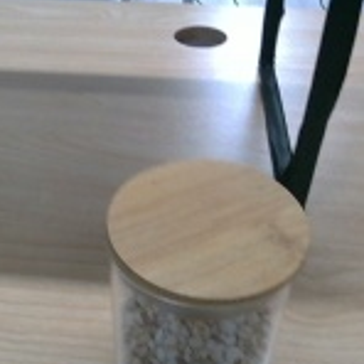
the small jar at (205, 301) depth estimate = 14.0 centimeters
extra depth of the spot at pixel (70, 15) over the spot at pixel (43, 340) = 27.1 centimeters
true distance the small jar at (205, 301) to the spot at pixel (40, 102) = 25.9 centimeters
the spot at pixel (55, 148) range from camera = 31.8 centimeters
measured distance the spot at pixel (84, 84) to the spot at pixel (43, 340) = 21.5 centimeters
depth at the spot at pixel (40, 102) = 36.2 centimeters
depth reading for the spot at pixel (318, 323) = 23.2 centimeters
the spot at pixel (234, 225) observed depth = 15.7 centimeters
